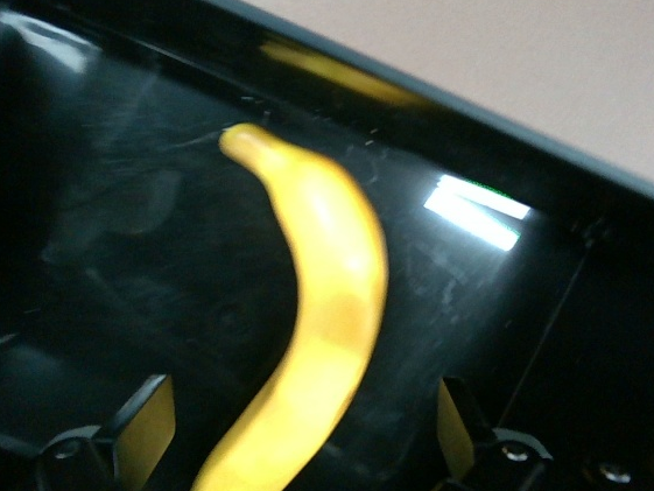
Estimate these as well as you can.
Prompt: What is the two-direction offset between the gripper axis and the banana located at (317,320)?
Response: right 0.4 cm and up 2.5 cm

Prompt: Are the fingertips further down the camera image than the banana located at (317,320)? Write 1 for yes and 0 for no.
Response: 1

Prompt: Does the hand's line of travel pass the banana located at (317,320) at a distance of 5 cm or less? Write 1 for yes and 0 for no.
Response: 1

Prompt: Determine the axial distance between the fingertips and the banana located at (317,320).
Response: 2.2 cm

